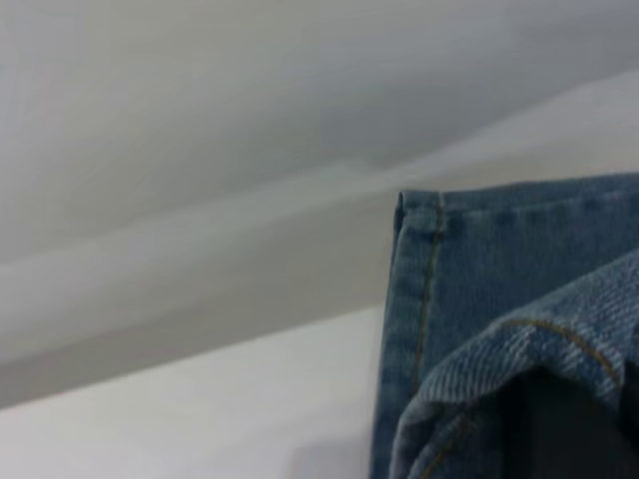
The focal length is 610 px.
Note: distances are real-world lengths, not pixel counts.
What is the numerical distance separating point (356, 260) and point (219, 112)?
3.84 inches

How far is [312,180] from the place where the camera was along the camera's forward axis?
30.5 cm

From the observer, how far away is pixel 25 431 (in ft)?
0.911

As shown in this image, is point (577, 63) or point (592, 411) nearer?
point (592, 411)

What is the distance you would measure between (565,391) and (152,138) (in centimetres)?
23.9

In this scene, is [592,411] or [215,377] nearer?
[592,411]

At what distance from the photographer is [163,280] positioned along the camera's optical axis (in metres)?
0.307

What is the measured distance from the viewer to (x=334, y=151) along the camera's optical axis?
0.987 feet

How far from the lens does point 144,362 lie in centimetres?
28.7

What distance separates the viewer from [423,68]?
0.967 ft

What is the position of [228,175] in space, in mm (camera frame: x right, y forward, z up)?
(-48, 299, 35)

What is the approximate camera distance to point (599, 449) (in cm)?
8.6

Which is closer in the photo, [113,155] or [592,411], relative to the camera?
[592,411]

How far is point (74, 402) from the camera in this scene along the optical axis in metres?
0.281

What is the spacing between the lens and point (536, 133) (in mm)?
310

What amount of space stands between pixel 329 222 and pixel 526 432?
22.7 centimetres

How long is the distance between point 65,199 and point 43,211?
0.012 m

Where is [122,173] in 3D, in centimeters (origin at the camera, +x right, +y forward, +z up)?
(-9.8, 29.6, 3.5)

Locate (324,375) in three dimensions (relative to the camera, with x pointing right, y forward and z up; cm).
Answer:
(-0.1, 27.3, -5.8)

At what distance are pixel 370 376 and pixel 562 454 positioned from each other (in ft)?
0.619

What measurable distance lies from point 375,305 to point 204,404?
89 millimetres
